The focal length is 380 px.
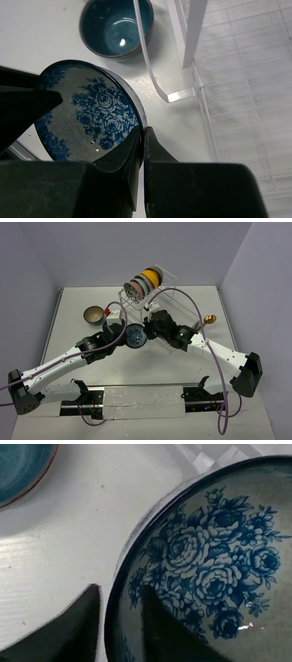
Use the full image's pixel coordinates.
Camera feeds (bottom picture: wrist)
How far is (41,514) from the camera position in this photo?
34.0 centimetres

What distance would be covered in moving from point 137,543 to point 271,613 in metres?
0.098

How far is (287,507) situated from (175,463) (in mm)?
221

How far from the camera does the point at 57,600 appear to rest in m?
0.335

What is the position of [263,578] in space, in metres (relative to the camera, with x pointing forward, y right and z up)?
(0.191, 0.059, -0.013)

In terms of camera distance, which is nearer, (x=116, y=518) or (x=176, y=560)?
(x=176, y=560)

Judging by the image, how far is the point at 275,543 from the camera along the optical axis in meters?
0.183

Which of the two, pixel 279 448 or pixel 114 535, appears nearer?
pixel 114 535

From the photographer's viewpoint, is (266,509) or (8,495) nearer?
(266,509)

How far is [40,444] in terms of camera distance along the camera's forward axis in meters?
0.313

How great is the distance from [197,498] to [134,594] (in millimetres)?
50

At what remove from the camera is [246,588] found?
0.194m

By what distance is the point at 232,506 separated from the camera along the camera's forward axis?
0.562ft

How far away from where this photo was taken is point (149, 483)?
0.367m

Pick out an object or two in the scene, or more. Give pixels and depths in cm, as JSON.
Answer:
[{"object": "round blue-and-white floral ceramic bowl", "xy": [244, 555], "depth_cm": 18.8}]

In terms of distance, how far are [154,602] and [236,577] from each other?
0.217 ft

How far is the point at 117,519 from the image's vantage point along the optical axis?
356mm

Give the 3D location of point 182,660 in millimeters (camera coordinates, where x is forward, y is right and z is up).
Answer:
(81, 8, -23)
